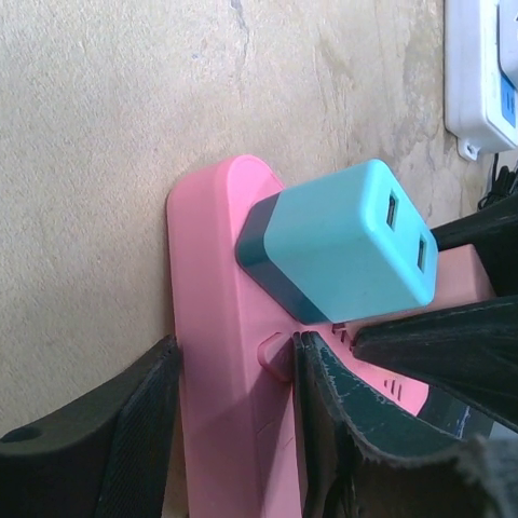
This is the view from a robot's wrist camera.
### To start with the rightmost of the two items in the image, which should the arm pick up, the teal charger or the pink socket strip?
The teal charger

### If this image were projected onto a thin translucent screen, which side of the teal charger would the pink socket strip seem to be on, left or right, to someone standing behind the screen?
Right

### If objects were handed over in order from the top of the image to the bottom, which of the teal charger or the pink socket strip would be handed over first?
The teal charger

